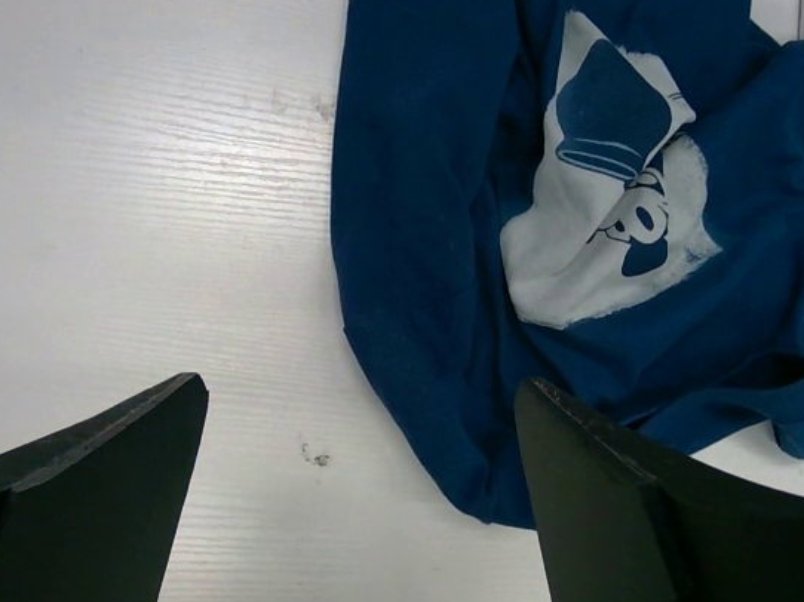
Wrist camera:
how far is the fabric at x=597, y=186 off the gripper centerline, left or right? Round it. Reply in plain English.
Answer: Maybe 11 cm right.
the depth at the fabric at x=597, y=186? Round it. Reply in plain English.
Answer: Roughly 28 cm from the viewpoint.
